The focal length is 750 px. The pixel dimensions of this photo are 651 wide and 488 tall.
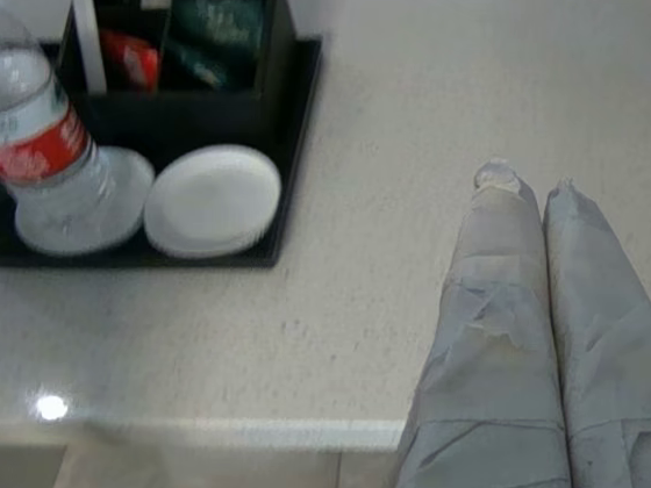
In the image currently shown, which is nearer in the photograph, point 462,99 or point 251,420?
point 251,420

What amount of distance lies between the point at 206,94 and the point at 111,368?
8.24 inches

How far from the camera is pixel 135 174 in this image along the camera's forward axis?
61.0 cm

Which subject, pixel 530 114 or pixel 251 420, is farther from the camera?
pixel 530 114

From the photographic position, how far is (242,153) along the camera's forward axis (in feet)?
1.991

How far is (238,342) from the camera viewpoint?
53.0cm

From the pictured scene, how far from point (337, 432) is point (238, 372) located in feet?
0.264

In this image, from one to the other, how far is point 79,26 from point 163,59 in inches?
2.81

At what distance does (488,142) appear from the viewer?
594 mm

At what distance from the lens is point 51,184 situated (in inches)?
21.90

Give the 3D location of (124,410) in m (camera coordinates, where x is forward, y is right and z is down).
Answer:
(0.517, -0.127, 0.109)

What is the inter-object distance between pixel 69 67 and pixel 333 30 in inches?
8.86

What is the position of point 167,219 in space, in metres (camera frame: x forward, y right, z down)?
(0.592, -0.113, -0.018)

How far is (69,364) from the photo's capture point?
543 mm

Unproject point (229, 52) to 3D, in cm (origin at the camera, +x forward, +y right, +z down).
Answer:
(61.5, -7.2, -15.0)

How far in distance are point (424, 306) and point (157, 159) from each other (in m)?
0.255

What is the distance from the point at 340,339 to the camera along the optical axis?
0.517 metres

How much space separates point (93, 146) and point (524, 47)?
0.362 meters

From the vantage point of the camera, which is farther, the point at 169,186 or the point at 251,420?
the point at 169,186

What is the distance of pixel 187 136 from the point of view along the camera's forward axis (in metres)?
0.622

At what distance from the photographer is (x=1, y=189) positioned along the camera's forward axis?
2.025ft
